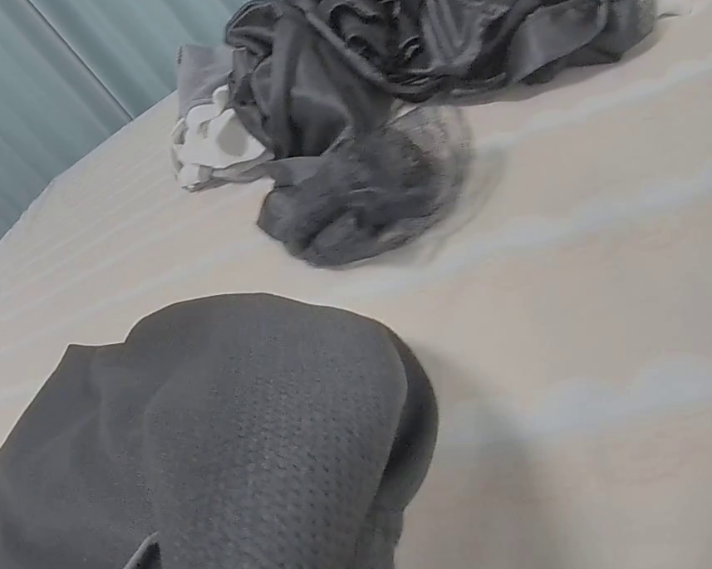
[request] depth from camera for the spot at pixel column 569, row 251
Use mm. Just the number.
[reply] 162
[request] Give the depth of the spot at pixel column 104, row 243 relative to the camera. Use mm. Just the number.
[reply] 429
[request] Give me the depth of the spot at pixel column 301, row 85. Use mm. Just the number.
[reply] 265
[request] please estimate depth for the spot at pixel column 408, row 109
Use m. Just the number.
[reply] 0.292
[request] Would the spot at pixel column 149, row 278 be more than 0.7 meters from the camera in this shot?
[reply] No.
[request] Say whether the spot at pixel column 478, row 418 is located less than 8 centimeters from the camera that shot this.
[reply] No.
